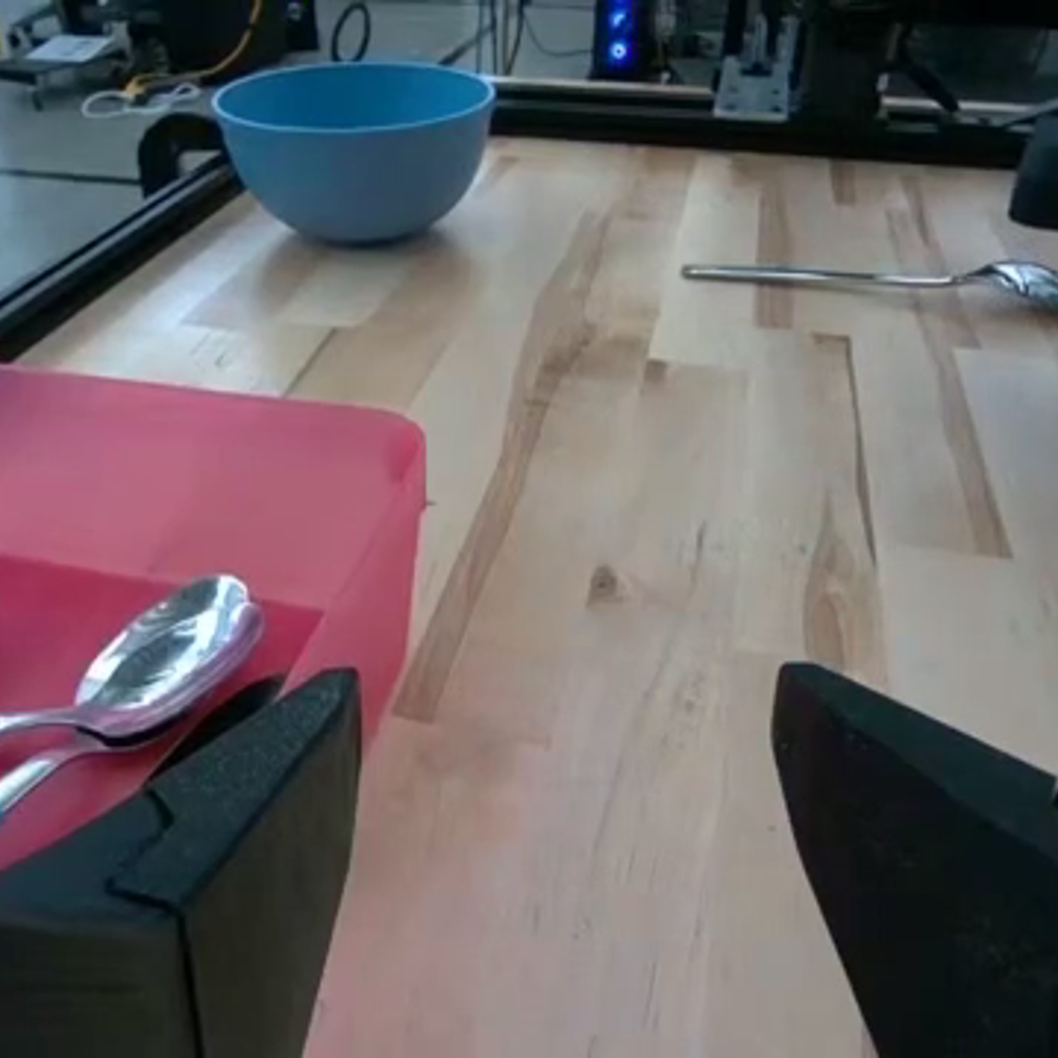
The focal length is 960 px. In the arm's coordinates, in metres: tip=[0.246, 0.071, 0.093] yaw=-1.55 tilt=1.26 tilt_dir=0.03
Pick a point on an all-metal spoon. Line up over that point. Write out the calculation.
All-metal spoon: pixel (886, 277)
Spot straight below the gripper: below the image
Gap right in the image ≈ 0.192 m
Gap up in the image ≈ 0.389 m
Image right, in the arm's axes = (cos(yaw), sin(yaw)) = (cos(-1.55), sin(-1.55)) = (0.021, -1.000)
Image up, in the arm's axes = (-sin(yaw), cos(yaw)) = (1.000, 0.021)
Move = gap right × image right + gap up × image up = 0.192 × (0.021, -1.000) + 0.389 × (1.000, 0.021) = (0.393, -0.184) m
Goal = tip + move = (0.246, 0.071) + (0.393, -0.184) = (0.639, -0.113) m
Length of the move = √(0.393² + (-0.184)²) = 0.434 m
Lined up already (within 0.02 m)? 0.434 ≥ 0.02, so no
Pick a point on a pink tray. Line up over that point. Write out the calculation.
Pink tray: pixel (121, 442)
Spot straight below the gripper: below the image
Gap right in the image ≈ -0.116 m
Gap up in the image ≈ 0.157 m
Image right, in the arm's axes = (cos(yaw), sin(yaw)) = (cos(-1.55), sin(-1.55)) = (0.021, -1.000)
Image up, in the arm's axes = (-sin(yaw), cos(yaw)) = (1.000, 0.021)
Move = gap right × image right + gap up × image up = -0.116 × (0.021, -1.000) + 0.157 × (1.000, 0.021) = (0.155, 0.119) m
Goal = tip + move = (0.246, 0.071) + (0.155, 0.119) = (0.401, 0.190) m
Length of the move = √(0.155² + 0.119²) = 0.195 m
Lined up already (within 0.02 m)? 0.195 ≥ 0.02, so no
